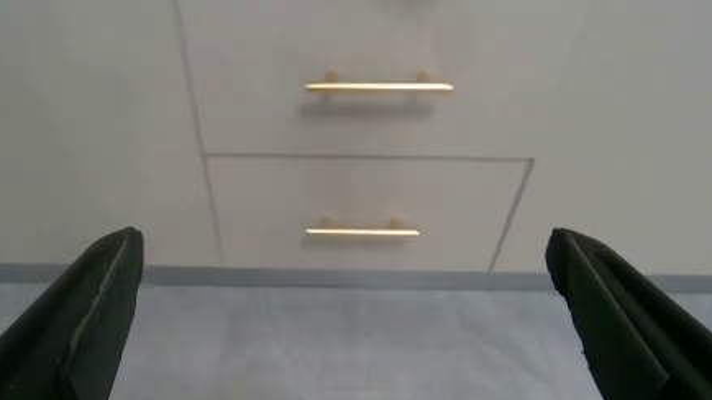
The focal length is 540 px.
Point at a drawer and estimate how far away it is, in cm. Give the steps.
Pixel: (440, 197)
Opposite edges: (218, 211), (508, 216)
Apparent size = √((508 − 218)² + (216 − 211)²) = 290 px
True size ≈ 40.7 cm
Distance from the camera = focal length × true size ÷ apparent size = 540 × 40.7 ÷ 290 = 75.8 cm
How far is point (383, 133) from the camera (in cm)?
64.5
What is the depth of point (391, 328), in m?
0.81
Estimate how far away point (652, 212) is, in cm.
74.9
